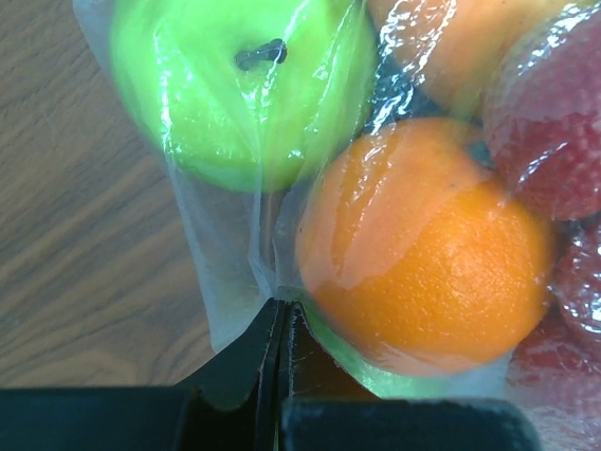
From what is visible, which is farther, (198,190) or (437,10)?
(198,190)

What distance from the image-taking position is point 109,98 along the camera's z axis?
0.175 metres

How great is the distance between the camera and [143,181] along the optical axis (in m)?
0.189

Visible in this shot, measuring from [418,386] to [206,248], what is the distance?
0.119 metres

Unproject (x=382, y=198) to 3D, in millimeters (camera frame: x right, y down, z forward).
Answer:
(22, -7, 111)

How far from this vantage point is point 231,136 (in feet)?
0.448

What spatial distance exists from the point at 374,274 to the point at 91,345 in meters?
0.186

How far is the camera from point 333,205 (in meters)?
0.115

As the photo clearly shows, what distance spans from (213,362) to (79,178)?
13.9 centimetres

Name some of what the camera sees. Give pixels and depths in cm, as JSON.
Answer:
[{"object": "green fruit", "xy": [240, 77], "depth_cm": 13.1}, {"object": "orange", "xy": [423, 252], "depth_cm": 10.6}]

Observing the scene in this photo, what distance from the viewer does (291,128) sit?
0.440ft

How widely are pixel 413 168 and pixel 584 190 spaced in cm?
4.1

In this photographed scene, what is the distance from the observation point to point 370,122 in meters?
0.126

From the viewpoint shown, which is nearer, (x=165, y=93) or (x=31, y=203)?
(x=165, y=93)

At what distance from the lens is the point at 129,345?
22.5 cm

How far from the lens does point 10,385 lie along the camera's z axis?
0.237 metres

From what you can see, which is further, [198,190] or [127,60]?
[198,190]

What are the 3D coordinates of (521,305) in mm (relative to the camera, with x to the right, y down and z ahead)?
(58, 21, 106)
